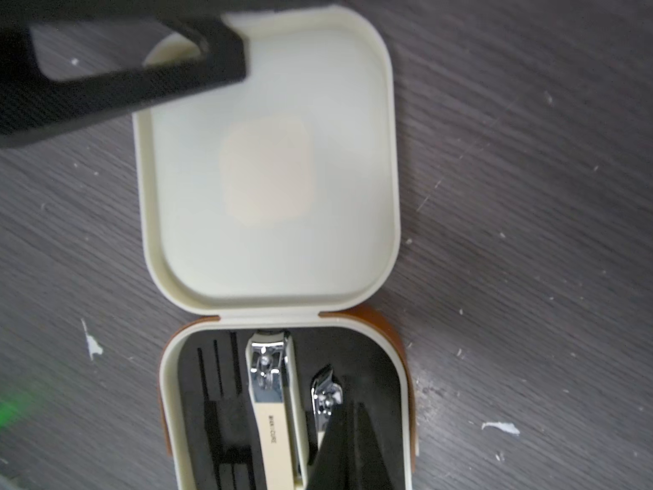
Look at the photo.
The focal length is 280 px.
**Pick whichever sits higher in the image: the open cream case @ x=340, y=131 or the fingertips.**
the open cream case @ x=340, y=131

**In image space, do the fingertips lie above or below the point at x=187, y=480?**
above

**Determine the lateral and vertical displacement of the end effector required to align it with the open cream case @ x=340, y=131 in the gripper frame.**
left by 0.9 centimetres, up by 7.8 centimetres

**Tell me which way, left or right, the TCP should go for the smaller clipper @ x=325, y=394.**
left

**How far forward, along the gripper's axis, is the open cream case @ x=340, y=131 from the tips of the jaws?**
5.9 centimetres

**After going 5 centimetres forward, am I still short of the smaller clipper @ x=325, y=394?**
nope

